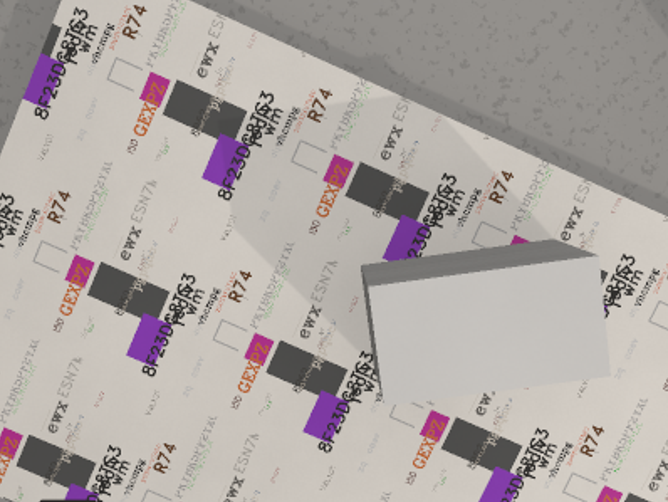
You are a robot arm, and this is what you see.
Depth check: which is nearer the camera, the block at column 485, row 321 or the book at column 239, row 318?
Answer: The block.
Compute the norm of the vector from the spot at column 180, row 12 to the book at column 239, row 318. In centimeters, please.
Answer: Approximately 9.5 centimeters.
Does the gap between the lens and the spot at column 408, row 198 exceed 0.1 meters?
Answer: Yes.
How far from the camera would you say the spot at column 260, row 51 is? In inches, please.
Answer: Approximately 9.7 inches.
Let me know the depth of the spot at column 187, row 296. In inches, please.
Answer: Approximately 10.0 inches.
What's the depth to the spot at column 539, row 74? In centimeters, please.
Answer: Approximately 26.0 centimeters.
